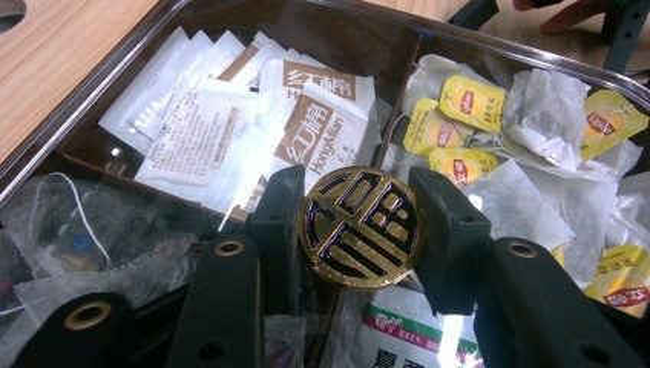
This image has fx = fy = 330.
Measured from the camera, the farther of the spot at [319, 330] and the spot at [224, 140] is the spot at [224, 140].
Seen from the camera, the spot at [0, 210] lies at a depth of 4 inches.
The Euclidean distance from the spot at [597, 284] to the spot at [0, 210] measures 9 inches.
